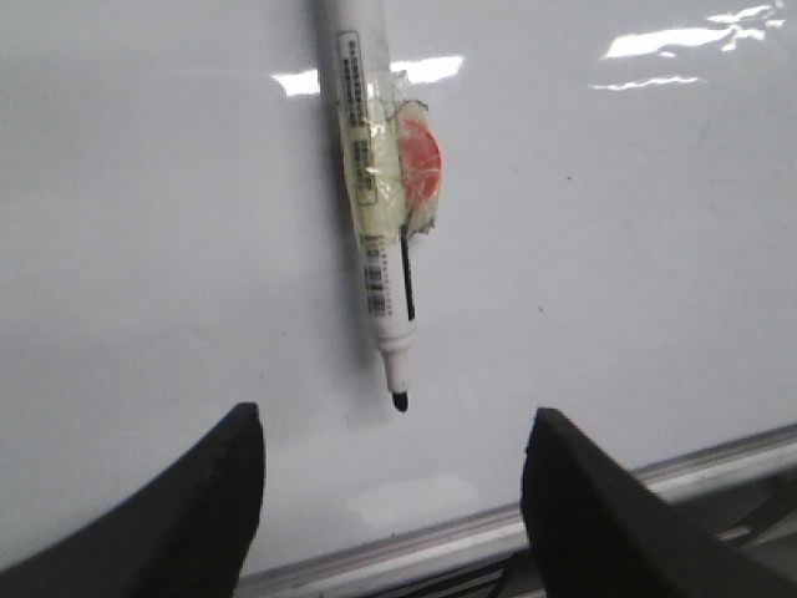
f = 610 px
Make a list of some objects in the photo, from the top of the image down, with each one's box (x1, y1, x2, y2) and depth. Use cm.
white marker pen: [325, 0, 415, 411]; 16.1 cm
clear plastic wrapper: [340, 72, 441, 244]; 16.6 cm

